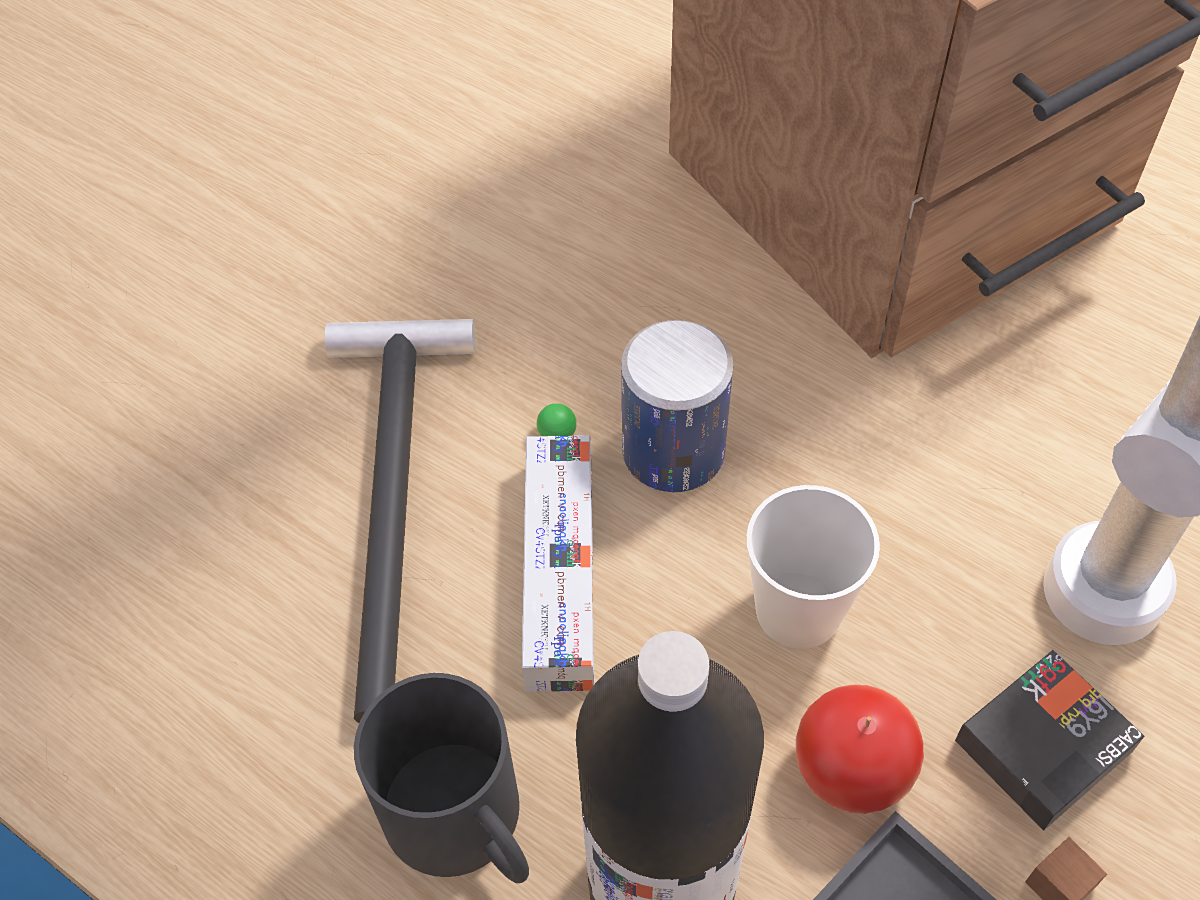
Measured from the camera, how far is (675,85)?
44.64 inches

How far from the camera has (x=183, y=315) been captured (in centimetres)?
111.6

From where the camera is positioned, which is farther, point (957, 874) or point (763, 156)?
point (763, 156)

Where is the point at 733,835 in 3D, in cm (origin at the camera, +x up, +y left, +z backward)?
(-18.6, -6.5, -69.3)

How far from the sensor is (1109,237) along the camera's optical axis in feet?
3.744

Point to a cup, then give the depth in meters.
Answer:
(808, 561), 0.962 meters

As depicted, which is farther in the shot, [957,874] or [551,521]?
[551,521]

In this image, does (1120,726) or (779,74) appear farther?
(779,74)

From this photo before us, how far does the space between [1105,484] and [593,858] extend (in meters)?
0.484

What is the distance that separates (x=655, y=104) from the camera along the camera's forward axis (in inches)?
48.63

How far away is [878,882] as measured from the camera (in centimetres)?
85.8

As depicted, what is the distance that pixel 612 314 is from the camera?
110.8cm

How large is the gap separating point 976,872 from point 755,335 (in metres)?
0.426

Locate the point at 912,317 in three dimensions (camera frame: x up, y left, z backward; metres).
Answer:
(0.096, -0.227, -1.041)

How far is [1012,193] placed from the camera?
3.255 ft

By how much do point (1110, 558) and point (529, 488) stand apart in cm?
37.8

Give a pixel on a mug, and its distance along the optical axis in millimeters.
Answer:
[440,768], 903 millimeters

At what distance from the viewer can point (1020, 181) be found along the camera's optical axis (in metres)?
0.986

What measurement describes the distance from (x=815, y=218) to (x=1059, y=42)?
0.224 meters
